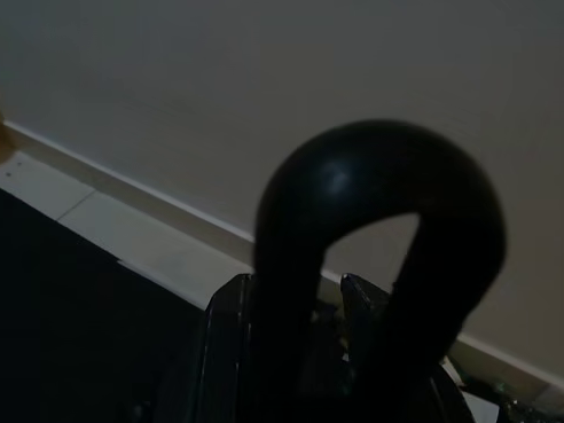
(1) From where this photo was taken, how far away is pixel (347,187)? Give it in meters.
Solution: Roughly 0.062 metres.
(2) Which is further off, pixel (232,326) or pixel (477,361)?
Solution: The farther one is pixel (477,361).
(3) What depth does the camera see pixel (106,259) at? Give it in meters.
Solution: 1.061 metres or so.
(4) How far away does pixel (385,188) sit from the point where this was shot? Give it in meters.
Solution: Its depth is about 0.062 metres.
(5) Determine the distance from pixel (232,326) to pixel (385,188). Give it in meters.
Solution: About 0.036 metres apart.
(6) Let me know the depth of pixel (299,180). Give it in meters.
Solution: Roughly 0.066 metres.
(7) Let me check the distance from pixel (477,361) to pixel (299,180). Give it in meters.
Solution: Straight line: 0.919 metres.
